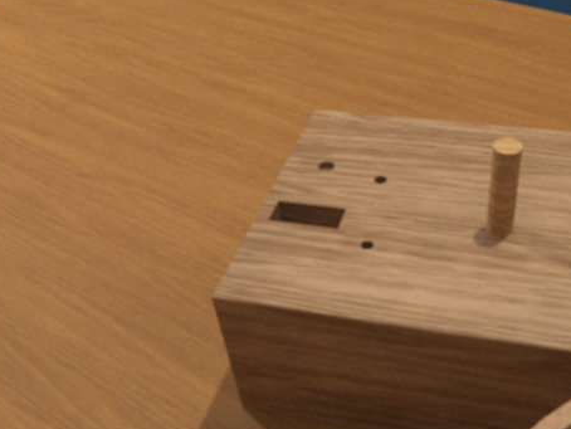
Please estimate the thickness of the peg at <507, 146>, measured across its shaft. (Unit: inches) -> approximately 0.4 inches
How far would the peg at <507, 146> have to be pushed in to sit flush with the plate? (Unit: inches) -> approximately 1.5 inches
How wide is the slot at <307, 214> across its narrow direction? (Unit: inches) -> approximately 0.5 inches
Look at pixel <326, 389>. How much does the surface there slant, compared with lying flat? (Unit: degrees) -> approximately 90°
